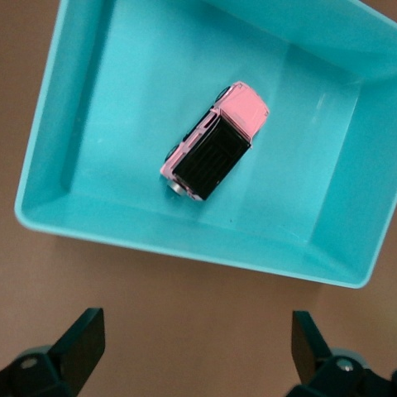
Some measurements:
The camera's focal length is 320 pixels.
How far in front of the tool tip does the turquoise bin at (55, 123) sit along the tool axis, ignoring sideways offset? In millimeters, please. 91 mm
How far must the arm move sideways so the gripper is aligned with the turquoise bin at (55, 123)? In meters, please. left 0.114 m
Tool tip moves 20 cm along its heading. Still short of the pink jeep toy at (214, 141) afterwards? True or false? false
